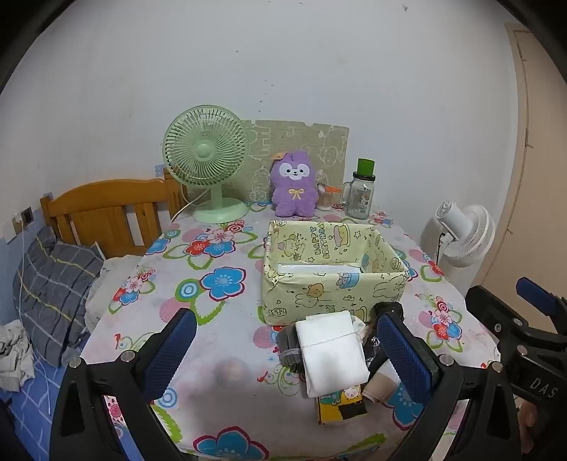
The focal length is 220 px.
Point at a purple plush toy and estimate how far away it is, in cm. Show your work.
Position in the image: (292, 175)
Endpoints: (274, 186), (315, 182)
Apparent size = √((315 - 274)² + (186 - 182)²) = 41 px
Actual size ≈ 12.7 cm
Distance = focal length × actual size / apparent size = 220 × 12.7 / 41 = 68.1 cm
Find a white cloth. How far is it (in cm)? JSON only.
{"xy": [331, 348], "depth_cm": 21.3}
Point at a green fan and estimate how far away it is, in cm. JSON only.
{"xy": [205, 143], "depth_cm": 44.3}
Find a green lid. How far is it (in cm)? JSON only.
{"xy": [365, 168], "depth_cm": 59.7}
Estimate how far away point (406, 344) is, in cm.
7.6
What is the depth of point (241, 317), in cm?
32.0
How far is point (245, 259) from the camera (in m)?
0.46
